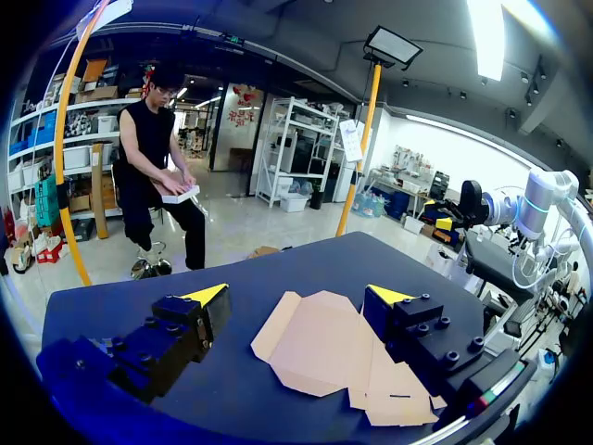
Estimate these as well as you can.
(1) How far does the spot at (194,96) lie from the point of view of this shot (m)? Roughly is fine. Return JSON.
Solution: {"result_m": 3.7}
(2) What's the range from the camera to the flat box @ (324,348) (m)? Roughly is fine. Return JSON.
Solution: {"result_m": 0.3}
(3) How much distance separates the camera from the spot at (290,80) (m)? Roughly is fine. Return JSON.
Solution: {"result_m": 3.2}
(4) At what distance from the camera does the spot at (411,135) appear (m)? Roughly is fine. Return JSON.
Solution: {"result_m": 4.0}
